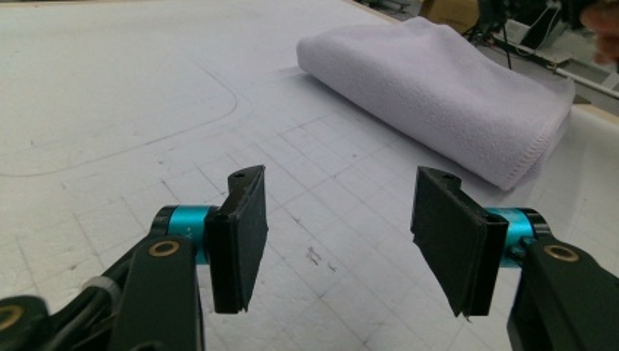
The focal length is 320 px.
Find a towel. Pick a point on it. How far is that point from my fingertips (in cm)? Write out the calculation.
Where the fingertips would meet: pixel (336, 196), depth ≈ 11.4 cm
Towel: pixel (486, 116), depth ≈ 19.3 cm
Ahead = object depth − fingertip depth = 19.3 − 11.4 = 7.9 cm
Right of the fingertips ≈ 9.9 cm
Down from the fingertips ≈ -4.4 cm
Total distance = √(ahead² + right² + down²) = √(7.9² + 9.9² + (-4.4)²) = 13.4 cm
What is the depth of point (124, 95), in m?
0.21
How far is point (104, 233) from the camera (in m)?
0.13
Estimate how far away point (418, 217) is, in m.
0.10
